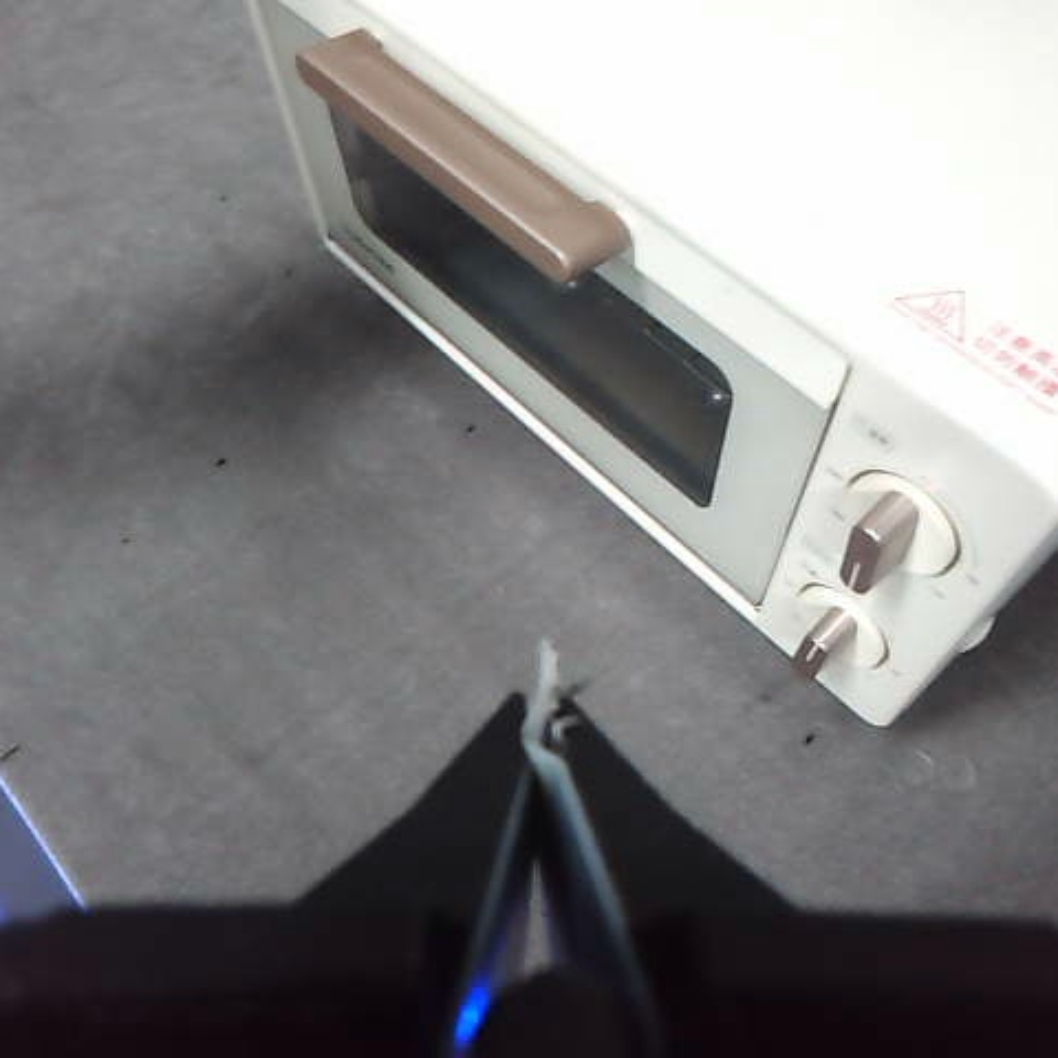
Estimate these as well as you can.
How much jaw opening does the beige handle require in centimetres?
It measures about 2.4 cm.
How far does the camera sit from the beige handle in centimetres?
Roughly 28.6 cm.
